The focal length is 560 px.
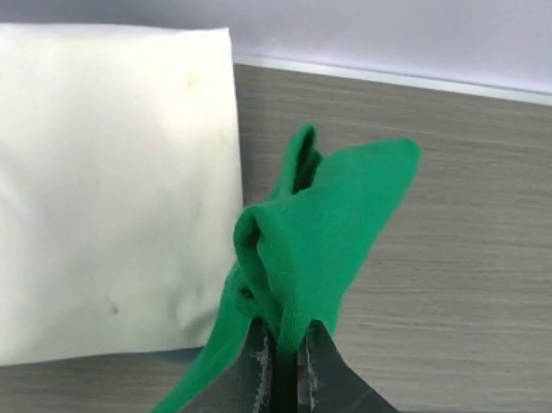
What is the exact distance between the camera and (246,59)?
492 millimetres

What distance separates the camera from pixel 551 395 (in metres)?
0.443

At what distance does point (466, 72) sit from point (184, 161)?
0.275 m

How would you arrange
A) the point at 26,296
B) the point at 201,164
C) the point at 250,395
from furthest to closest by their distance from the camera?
the point at 201,164 → the point at 26,296 → the point at 250,395

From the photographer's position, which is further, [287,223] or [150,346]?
[150,346]

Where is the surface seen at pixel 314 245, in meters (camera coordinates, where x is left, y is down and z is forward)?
(-0.011, 0.012, 0.159)

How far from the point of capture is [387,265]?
1.498 ft

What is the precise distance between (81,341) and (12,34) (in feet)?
0.678

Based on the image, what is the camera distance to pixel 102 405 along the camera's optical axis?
1.339ft

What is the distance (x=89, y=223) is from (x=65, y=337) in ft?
0.240

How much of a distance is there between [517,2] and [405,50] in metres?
0.096

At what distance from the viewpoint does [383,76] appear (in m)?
0.500

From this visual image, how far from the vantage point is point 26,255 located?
34.9 cm

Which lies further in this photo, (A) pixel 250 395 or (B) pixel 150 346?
(B) pixel 150 346

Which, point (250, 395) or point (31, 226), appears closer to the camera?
point (250, 395)

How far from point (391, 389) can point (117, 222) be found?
248 millimetres

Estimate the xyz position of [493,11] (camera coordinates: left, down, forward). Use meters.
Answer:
(-0.162, -0.144, 0.417)

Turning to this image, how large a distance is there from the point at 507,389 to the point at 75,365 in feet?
1.137

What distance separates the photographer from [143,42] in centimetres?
39.7

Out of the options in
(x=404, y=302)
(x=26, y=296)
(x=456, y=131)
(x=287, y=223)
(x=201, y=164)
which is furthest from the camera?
(x=456, y=131)

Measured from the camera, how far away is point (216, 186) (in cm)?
38.2

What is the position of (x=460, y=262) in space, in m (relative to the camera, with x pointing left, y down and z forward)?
(-0.158, 0.048, 0.464)

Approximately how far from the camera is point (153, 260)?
14.17 inches
